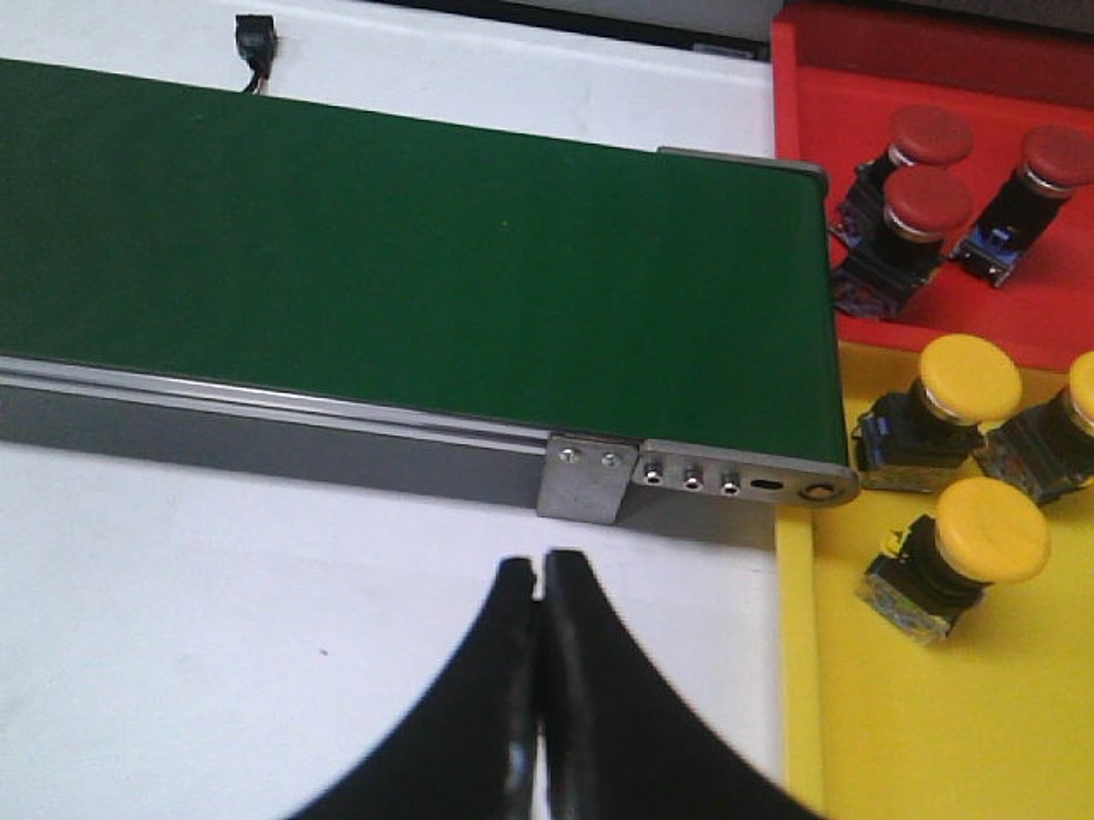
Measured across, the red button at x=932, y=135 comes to 4 cm.
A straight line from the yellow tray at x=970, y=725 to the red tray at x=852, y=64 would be 39 cm long.
